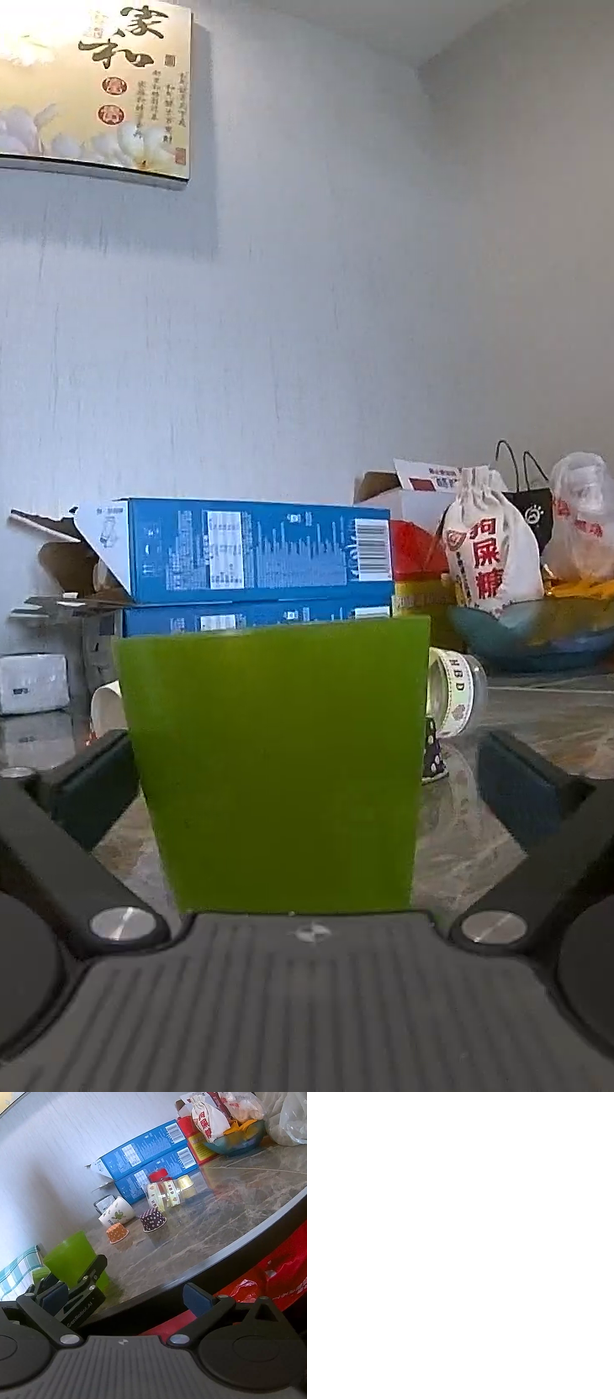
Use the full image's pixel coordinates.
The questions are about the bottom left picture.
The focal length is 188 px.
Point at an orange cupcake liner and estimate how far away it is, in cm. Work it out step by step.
Location: (117, 1233)
Edges: (108, 1239), (124, 1227)
Size in pixels = √((124 - 108)² + (1239 - 1227)²) = 20 px
Actual size ≈ 4.1 cm
Distance from the camera = focal length · actual size / size in pixels = 188 · 4.1 / 20 = 38.5 cm
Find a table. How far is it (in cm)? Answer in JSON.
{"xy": [241, 1203], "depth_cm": 23.0}
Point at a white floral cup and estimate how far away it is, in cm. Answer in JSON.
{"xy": [115, 1216], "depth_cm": 44.1}
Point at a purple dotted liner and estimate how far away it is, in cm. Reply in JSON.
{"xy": [152, 1220], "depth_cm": 32.6}
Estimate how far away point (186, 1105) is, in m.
0.633
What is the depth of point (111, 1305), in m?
0.207
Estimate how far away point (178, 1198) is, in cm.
35.0
